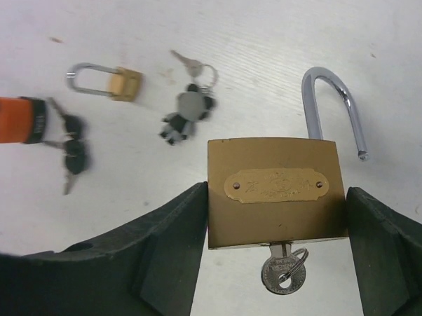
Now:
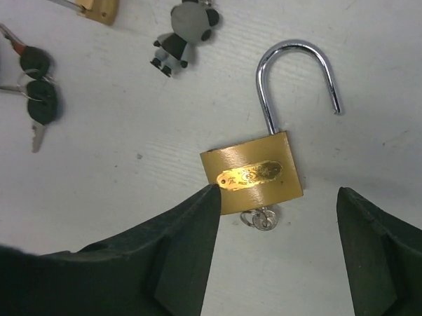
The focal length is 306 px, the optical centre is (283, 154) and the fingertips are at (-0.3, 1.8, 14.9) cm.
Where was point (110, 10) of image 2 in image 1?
[132, 92]
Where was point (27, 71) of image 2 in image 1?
[68, 133]
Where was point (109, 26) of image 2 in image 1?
[130, 103]
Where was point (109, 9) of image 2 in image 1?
[132, 92]
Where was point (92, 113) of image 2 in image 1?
[112, 168]
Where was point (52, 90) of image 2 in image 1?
[83, 148]
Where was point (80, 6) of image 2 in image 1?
[110, 93]
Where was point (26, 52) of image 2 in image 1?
[68, 118]
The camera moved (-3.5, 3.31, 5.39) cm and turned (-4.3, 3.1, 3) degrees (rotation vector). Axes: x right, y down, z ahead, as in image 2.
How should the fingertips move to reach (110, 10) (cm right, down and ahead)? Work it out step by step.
Match in image 1: (132, 92)
Lens distortion: small
Corrected for the turn = (132, 92) rotated by (4.3, -3.1, -3) degrees = (104, 74)
Disparity in y = 74 - 10 = 64 px
Pixels from centre = 74 - 154 = -80 px
Depth = (focal length * move down - pixels from centre * move ahead) / disparity = (306 * 3.31 - (-80) * 5.39) / 64 = (1012.86 - (-431.2)) / 64 = 1444.06 / 64 = 22.6 cm
Right of the camera ≈ -13.1 cm
Down from the camera ≈ -10.7 cm
Offset = (right, down, depth) - fingertips = (-13.1, -10.7, 22.6) - (-0.3, 1.8, 14.9) = (-12.8, -12.5, 7.7) cm
If I closed now, would that point be between the fingertips? no
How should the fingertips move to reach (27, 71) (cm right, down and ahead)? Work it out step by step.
Match in image 1: (68, 133)
Lens distortion: small
Corrected for the turn = (68, 133) rotated by (4.3, -3.1, -3) degrees = (39, 121)
Disparity in y = 121 - 71 = 50 px
Pixels from centre = 121 - 154 = -33 px
Depth = (focal length * move down - pixels from centre * move ahead) / disparity = (306 * 3.31 - (-33) * 5.39) / 50 = (1012.86 - (-177.87)) / 50 = 1190.73 / 50 = 23.8 cm
Right of the camera ≈ -20.3 cm
Down from the camera ≈ -6.6 cm
Offset = (right, down, depth) - fingertips = (-20.3, -6.6, 23.8) - (-0.3, 1.8, 14.9) = (-20.0, -8.4, 8.9) cm
If I closed now, would that point be between the fingertips? no
